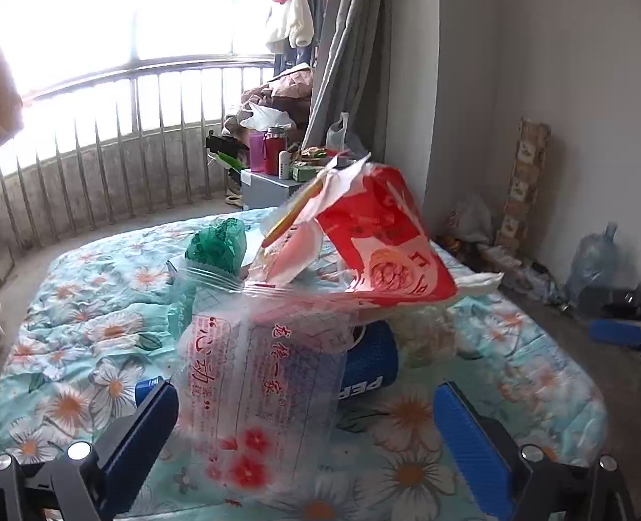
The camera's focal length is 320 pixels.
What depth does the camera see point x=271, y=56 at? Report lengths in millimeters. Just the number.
2039
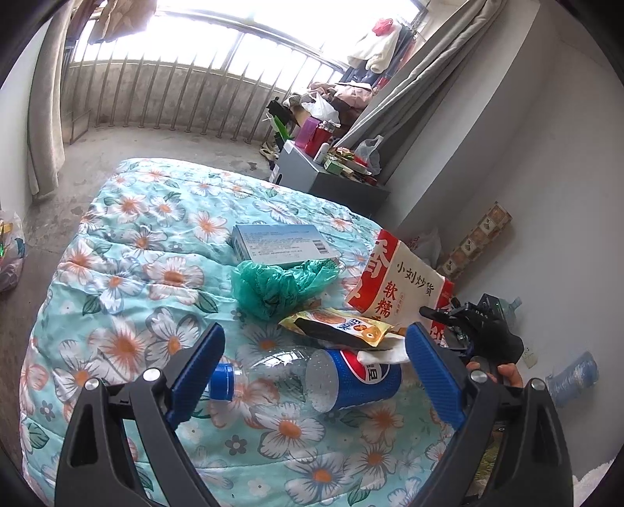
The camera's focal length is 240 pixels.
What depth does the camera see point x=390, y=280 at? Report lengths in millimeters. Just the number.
291
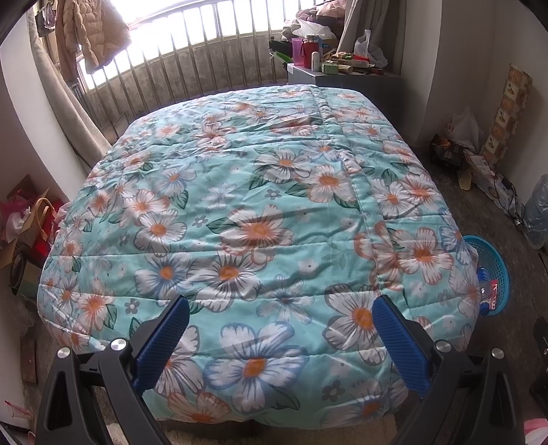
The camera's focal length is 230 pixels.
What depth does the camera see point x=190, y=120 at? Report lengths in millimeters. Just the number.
406
